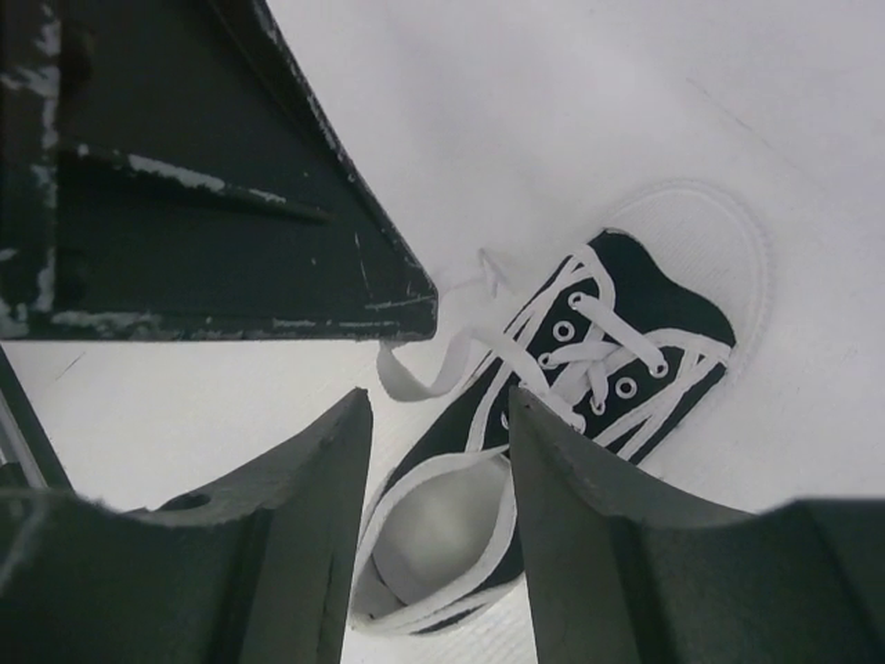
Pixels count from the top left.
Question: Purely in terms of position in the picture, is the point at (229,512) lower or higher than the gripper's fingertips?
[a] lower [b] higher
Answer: a

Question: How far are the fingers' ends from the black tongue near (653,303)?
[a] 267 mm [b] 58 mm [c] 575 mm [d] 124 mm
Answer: d

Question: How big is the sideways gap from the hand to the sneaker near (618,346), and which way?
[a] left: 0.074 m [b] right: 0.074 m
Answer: b

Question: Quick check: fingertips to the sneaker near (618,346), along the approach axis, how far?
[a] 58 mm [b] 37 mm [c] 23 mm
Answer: a

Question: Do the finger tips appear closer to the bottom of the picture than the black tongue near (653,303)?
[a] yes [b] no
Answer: a

